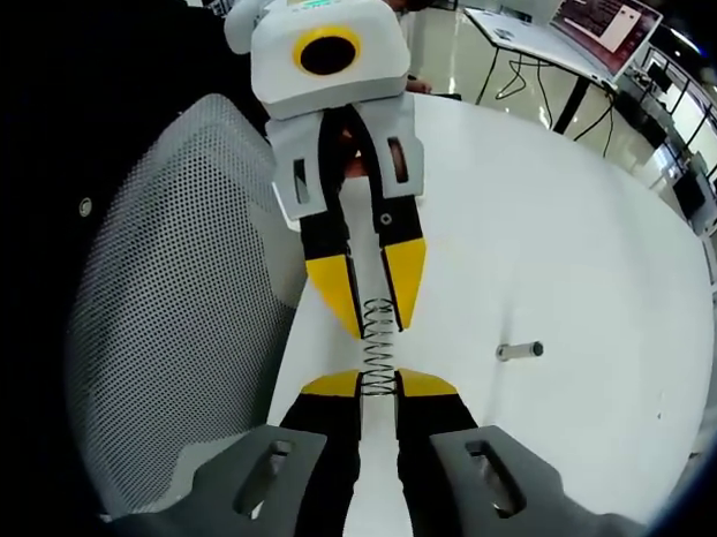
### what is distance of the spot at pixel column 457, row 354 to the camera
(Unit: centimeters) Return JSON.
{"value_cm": 19.1}

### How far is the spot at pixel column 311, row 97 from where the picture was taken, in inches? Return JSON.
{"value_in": 3.7}

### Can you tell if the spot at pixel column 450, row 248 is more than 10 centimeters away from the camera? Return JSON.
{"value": true}

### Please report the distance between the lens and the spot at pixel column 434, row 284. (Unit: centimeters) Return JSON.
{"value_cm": 21.7}

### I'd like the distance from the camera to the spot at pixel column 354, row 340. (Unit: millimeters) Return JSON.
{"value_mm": 206}

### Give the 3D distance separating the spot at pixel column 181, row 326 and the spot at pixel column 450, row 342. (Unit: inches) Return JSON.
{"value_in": 8.7}

